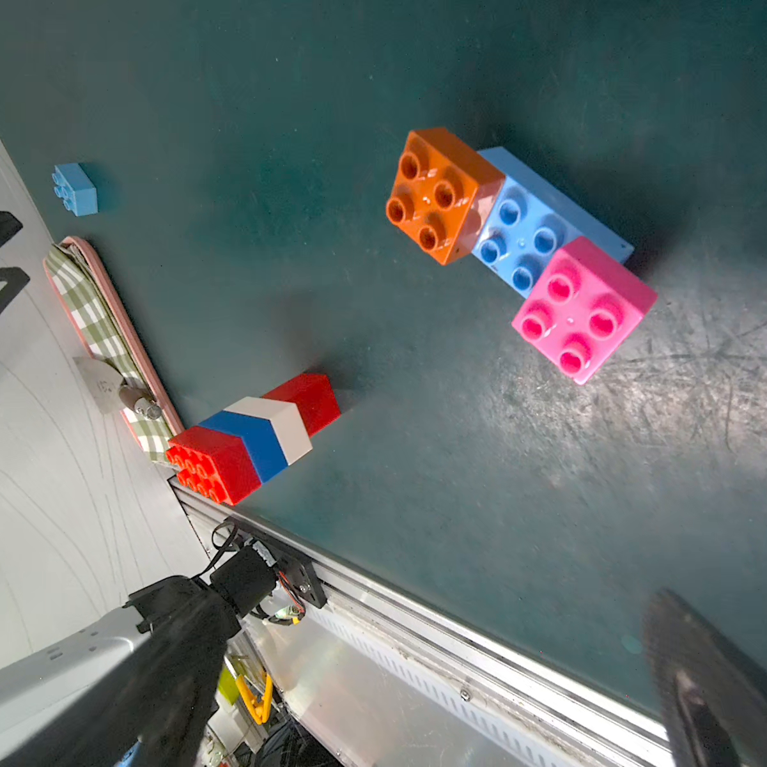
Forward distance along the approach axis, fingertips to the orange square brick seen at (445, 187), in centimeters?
9.7 cm
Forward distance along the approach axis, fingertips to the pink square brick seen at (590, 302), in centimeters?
6.8 cm
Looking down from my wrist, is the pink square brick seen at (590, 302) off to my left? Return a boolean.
false
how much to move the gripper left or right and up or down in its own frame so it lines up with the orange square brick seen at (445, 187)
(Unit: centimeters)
right 0.8 cm, up 7.7 cm
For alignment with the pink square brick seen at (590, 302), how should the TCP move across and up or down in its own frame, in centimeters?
right 5.2 cm, up 4.8 cm
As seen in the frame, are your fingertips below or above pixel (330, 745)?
above
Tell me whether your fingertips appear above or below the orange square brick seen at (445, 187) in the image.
below
